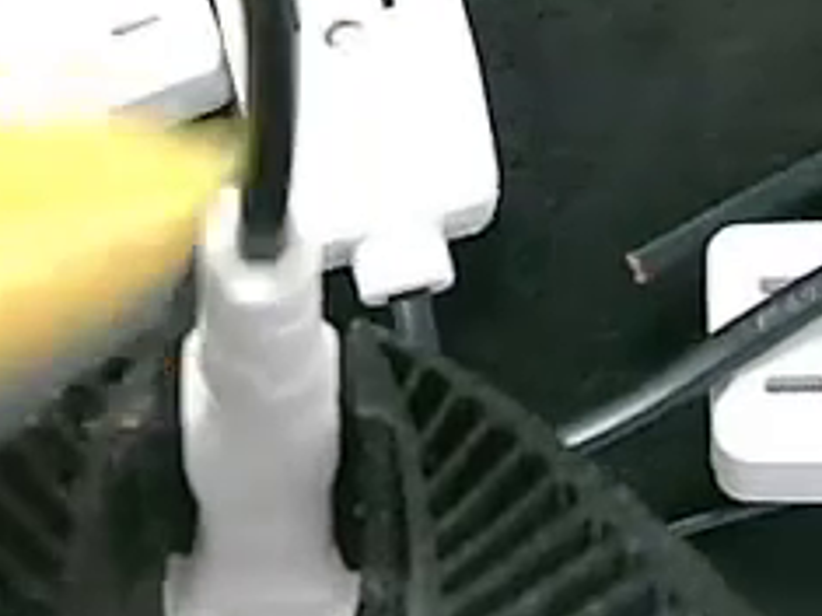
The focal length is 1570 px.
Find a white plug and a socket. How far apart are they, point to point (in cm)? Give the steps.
White plug: at (257, 523), depth ≈ 12.8 cm
Socket: at (362, 33), depth ≈ 18.5 cm
Offset across the image ≈ 4.6 cm
Depth offset = 18.5 - 12.8 = 5.7 cm
Distance = √(offset across the image² + depth offset²) = √(4.6² + 5.7²) = 7.3 cm
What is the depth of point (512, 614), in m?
0.100
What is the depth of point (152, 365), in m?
0.128
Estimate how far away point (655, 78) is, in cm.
20.4
